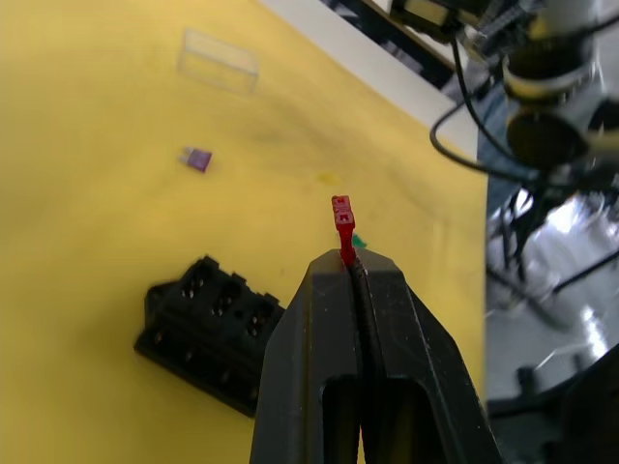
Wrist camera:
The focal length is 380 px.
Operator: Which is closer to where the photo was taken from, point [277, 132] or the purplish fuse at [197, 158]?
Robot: purplish fuse at [197, 158]
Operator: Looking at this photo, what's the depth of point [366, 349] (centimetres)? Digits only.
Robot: 6.4
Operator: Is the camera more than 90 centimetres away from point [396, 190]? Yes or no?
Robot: No.
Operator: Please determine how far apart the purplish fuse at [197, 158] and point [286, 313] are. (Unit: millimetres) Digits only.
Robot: 211
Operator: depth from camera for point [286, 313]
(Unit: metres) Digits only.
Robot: 0.070
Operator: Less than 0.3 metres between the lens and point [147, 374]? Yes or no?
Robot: Yes.
